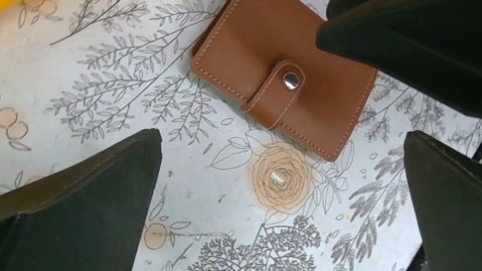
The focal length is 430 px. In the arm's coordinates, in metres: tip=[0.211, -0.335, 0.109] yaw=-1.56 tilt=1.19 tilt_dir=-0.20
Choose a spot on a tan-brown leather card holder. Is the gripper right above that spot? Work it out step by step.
Tan-brown leather card holder: pixel (297, 85)
Where the gripper would land: (201, 159)
Offset right in the picture ~ 0.046 m
Offset up in the picture ~ 0.042 m
Picture right, in the arm's axes = (cos(yaw), sin(yaw)) = (cos(-1.56), sin(-1.56)) = (0.011, -1.000)
Picture up, in the arm's axes = (-sin(yaw), cos(yaw)) = (1.000, 0.011)
Move = offset right * picture right + offset up * picture up = 0.046 * (0.011, -1.000) + 0.042 * (1.000, 0.011) = (0.043, -0.046) m
Goal = tip + move = (0.211, -0.335) + (0.043, -0.046) = (0.254, -0.381) m
Distance to move = sqrt(0.043**2 + (-0.046)**2) = 0.063 m
Lined up (within 0.02 m)? 0.063 >= 0.02, so no
